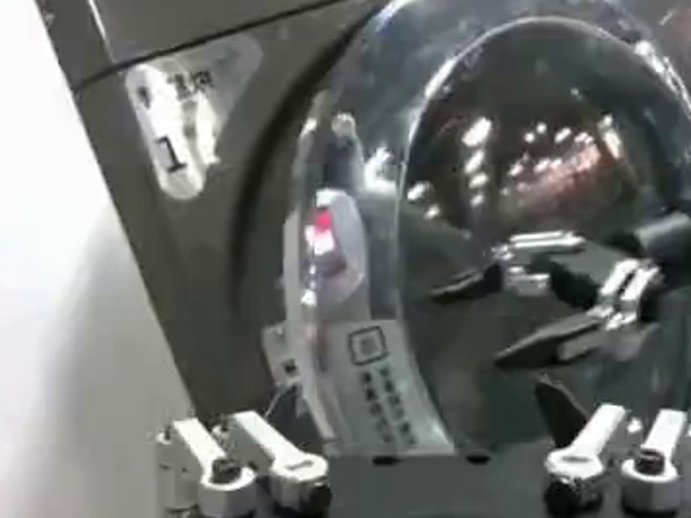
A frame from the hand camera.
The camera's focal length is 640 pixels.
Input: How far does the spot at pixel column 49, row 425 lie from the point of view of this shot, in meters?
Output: about 1.282 meters
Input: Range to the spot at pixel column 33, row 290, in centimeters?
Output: about 127.7 centimeters
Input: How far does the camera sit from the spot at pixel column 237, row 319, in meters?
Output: about 0.588 meters
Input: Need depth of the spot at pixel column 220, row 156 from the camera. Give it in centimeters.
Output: about 57.2 centimeters
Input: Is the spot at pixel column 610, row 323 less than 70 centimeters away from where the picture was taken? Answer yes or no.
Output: yes
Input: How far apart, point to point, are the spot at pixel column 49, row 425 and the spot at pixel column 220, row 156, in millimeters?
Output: about 940 millimeters
